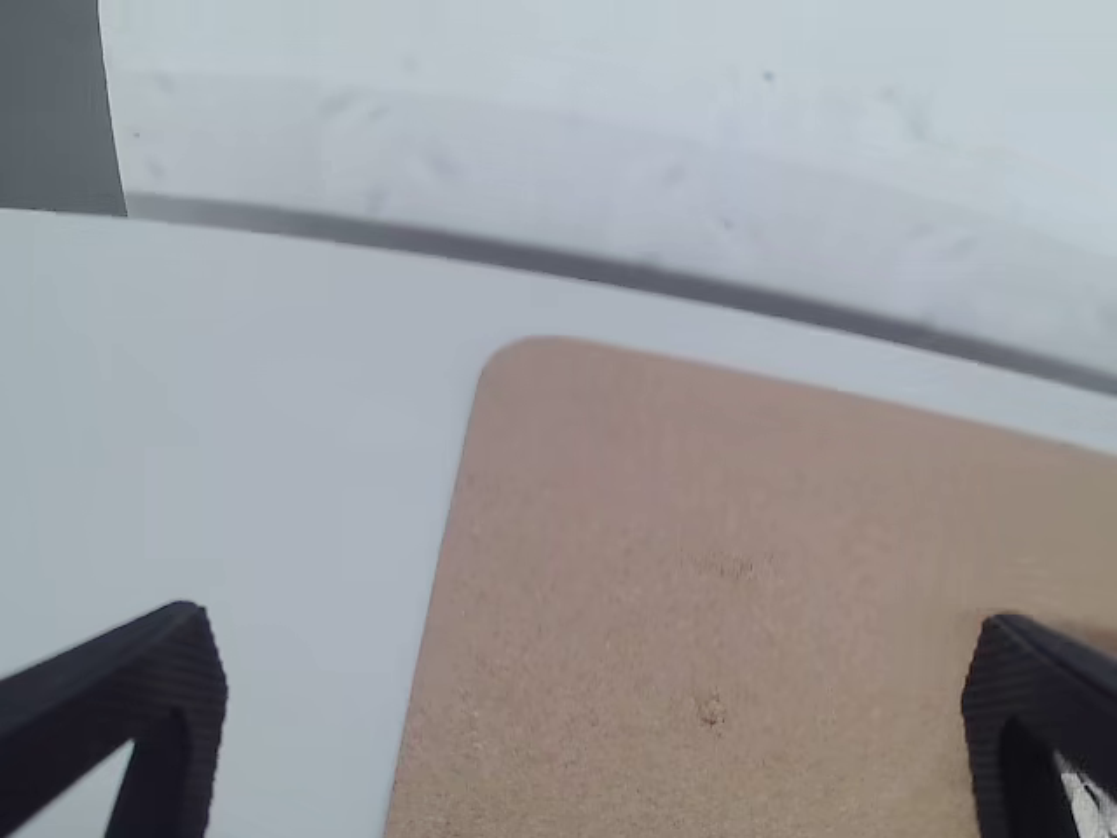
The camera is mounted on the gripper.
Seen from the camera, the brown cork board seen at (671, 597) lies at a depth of 16.0 in.
